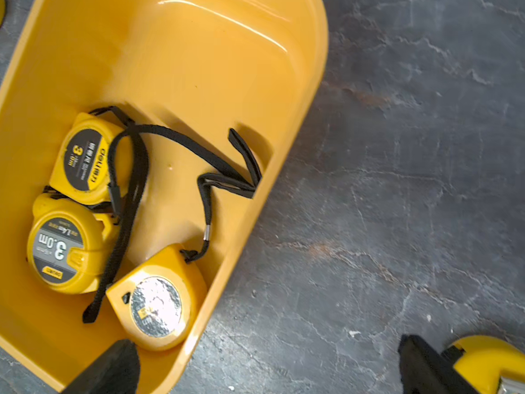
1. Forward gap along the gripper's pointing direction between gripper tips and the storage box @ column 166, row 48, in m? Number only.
0.18
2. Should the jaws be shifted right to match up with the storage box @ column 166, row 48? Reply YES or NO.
NO
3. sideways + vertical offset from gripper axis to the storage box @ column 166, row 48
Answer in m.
left: 0.08 and up: 0.08
